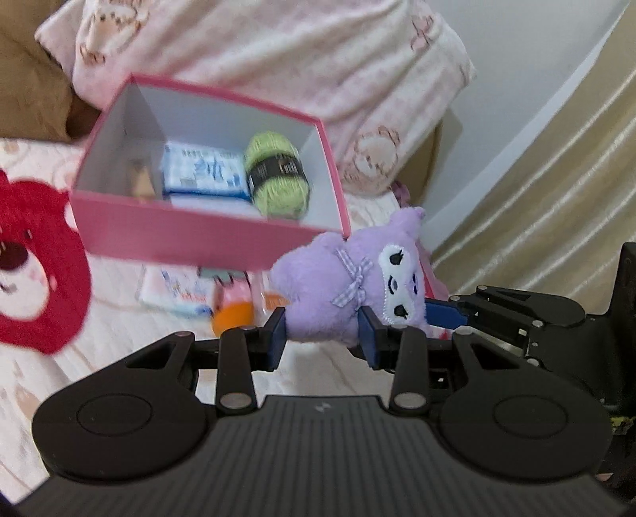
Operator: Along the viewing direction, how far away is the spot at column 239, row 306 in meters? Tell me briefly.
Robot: Depth: 0.294 m.
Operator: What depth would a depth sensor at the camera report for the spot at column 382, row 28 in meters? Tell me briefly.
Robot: 0.355 m or so.
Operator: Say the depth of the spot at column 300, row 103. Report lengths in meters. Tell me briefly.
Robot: Approximately 0.413 m.
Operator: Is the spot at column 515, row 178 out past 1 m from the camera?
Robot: no
